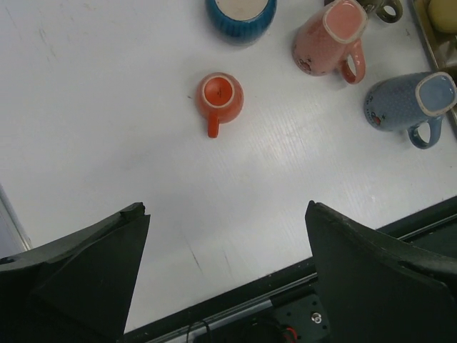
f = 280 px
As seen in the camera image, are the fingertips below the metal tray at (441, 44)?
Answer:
yes
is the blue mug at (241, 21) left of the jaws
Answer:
no
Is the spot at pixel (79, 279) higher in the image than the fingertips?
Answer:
no
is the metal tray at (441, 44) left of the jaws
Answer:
no
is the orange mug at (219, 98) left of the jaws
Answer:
yes
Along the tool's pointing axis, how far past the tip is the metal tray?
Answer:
~28.3 centimeters
